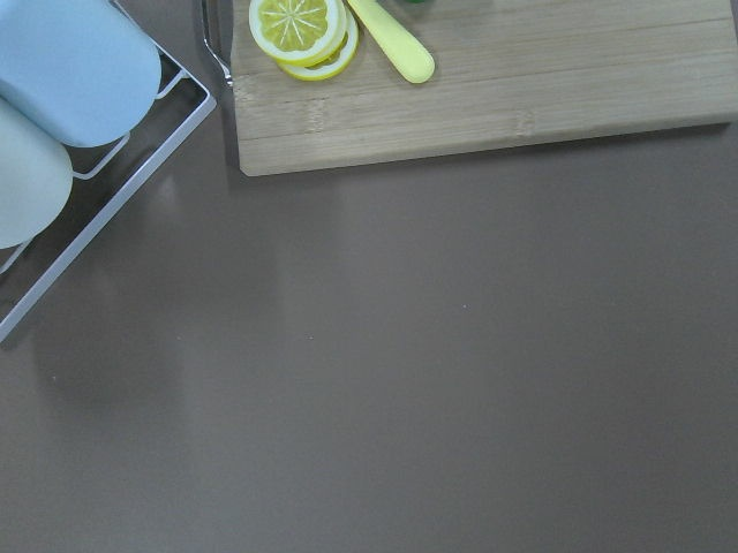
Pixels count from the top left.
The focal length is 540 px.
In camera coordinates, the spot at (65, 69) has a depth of 9.5 inches.
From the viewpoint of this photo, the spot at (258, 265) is 14.3 inches away.
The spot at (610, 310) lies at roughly 13.8 inches from the camera.
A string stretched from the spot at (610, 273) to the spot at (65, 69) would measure 12.9 inches.
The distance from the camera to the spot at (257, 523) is 13.8 inches.
